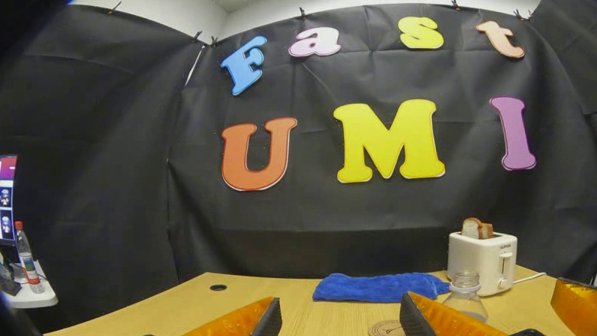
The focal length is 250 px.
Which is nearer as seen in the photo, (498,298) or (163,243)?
(498,298)

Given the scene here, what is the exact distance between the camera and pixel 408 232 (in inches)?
25.47

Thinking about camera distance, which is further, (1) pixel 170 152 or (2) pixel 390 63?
(1) pixel 170 152

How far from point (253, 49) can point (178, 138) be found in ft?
2.04

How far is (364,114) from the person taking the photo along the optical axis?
79.2cm

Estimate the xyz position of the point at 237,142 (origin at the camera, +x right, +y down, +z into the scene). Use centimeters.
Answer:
(-25.0, -12.2, 96.0)

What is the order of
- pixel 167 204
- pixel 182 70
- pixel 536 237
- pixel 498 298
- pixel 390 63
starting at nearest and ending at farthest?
pixel 498 298 → pixel 536 237 → pixel 390 63 → pixel 167 204 → pixel 182 70

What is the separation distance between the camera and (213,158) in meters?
0.97

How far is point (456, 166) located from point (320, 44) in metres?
0.82

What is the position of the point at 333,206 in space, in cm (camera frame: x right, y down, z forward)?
(11.2, 13.8, 74.9)

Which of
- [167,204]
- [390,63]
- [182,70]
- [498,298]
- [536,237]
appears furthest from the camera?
[182,70]

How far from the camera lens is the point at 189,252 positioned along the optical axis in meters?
0.92

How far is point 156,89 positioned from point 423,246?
136.1 cm

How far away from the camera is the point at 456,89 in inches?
26.75

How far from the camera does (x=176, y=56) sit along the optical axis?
3.557 ft

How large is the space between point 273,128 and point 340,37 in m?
0.57

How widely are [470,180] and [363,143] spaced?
37.3 cm

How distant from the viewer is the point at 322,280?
0.64 meters

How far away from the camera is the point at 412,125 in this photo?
71.7cm

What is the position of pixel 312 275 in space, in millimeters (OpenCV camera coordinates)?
(38, 408, 732)

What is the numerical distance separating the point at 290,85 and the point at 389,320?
97.6 cm

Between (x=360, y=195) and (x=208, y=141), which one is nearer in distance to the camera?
(x=360, y=195)

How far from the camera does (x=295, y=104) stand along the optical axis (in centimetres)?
92.1
